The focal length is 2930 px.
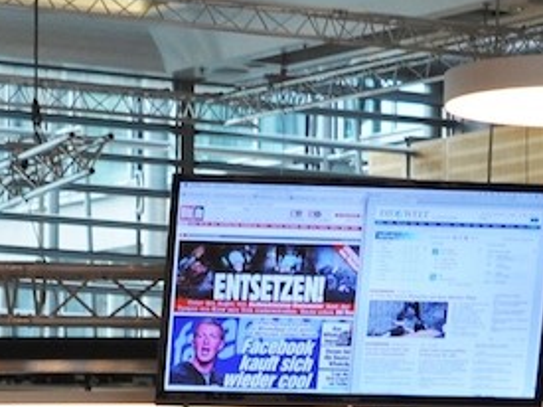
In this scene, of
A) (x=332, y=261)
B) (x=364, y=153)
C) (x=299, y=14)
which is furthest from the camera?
(x=364, y=153)

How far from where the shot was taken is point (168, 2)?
25216 mm

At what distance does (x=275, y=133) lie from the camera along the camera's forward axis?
29830mm

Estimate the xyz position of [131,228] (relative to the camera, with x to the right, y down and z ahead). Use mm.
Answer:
(-1383, 243, 28847)

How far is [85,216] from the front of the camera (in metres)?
29.0

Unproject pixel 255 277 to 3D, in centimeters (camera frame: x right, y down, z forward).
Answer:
(-6, 27, 1056)

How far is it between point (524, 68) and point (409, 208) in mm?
3402

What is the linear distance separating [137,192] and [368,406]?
1787 centimetres

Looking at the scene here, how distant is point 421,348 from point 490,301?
0.31 meters

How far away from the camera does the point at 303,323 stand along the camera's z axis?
1071 centimetres

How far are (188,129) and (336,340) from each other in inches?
725

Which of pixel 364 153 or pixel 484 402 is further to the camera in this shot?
pixel 364 153

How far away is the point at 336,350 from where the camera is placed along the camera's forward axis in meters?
10.8

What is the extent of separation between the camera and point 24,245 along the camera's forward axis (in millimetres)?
28833

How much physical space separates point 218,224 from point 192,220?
0.09 m

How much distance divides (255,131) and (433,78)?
3436 millimetres

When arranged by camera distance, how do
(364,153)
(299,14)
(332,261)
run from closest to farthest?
(332,261), (299,14), (364,153)

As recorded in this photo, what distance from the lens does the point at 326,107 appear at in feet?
97.9

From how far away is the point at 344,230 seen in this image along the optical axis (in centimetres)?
1048

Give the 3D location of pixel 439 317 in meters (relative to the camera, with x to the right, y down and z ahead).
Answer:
(0.62, 0.42, 10.77)

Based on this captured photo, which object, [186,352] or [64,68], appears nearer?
[186,352]

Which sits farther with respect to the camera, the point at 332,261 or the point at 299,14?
the point at 299,14

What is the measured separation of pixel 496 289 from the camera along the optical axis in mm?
10736
